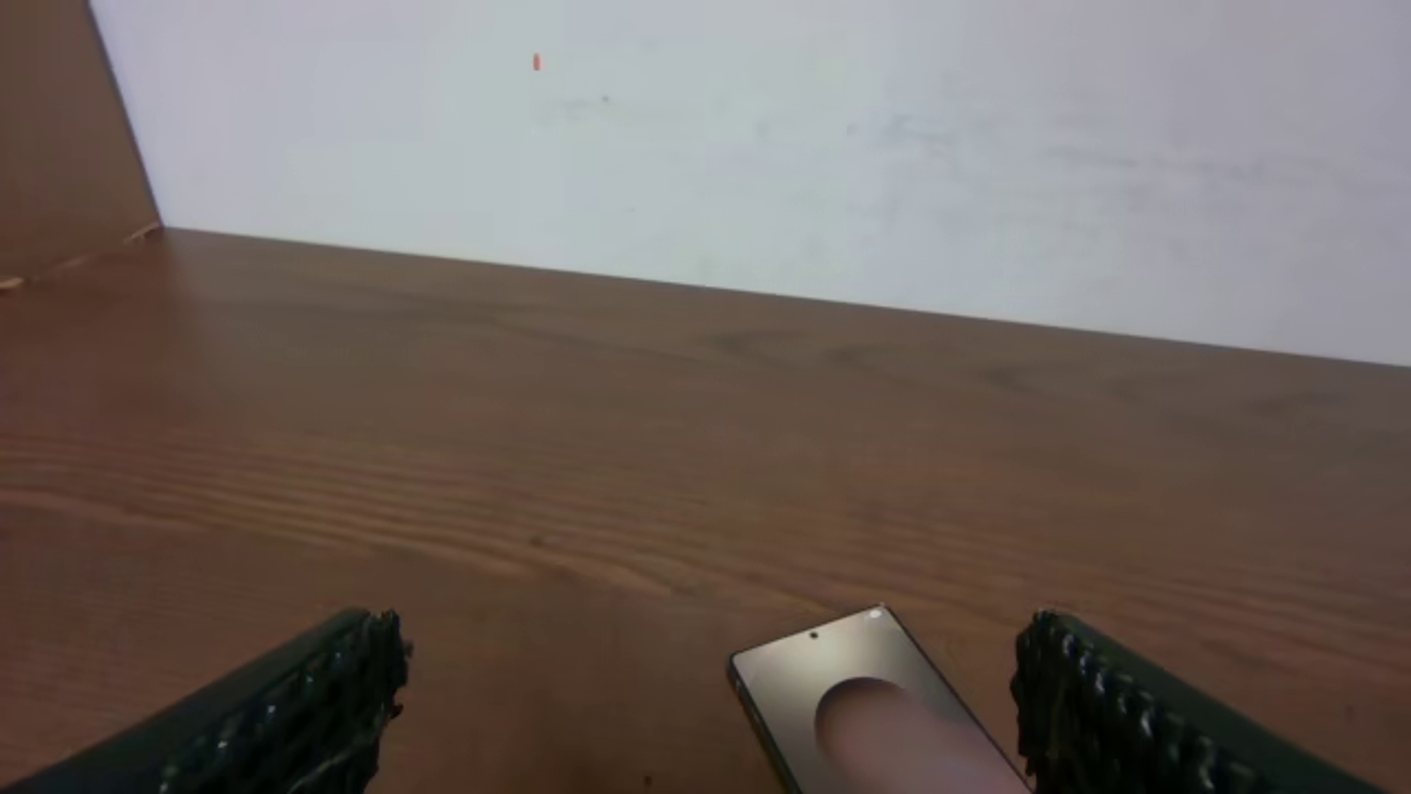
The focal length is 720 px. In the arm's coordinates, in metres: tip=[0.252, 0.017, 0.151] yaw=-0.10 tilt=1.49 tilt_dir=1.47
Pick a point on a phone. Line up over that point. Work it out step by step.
Phone: at (852, 662)
Spot straight below the gripper: below the image
Gap right in the image ≈ 0.069 m
Gap up in the image ≈ 0.125 m
Image right, in the arm's axes = (cos(yaw), sin(yaw)) = (cos(-0.10), sin(-0.10)) = (0.995, -0.100)
Image up, in the arm's axes = (-sin(yaw), cos(yaw)) = (0.100, 0.995)
Move = gap right · image right + gap up · image up = 0.069 · (0.995, -0.100) + 0.125 · (0.100, 0.995) = (0.081, 0.117) m
Goal = tip + move = (0.252, 0.017) + (0.081, 0.117) = (0.333, 0.134) m
Distance to move = √(0.081² + 0.117²) = 0.142 m
Already lined up (within 0.02 m)? 0.142 ≥ 0.02, so no
